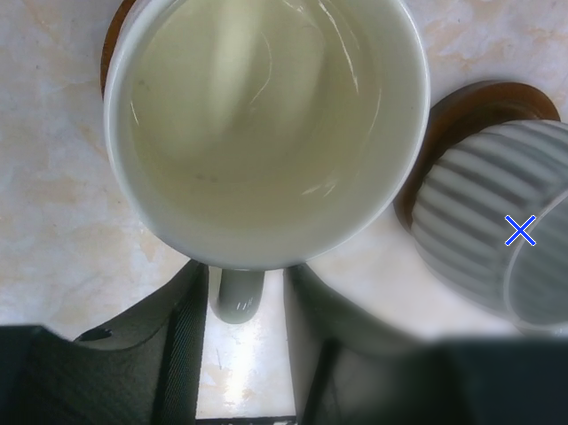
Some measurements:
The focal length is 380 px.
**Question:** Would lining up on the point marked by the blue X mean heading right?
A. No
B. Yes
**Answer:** B

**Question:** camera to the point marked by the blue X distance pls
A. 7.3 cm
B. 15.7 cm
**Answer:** B

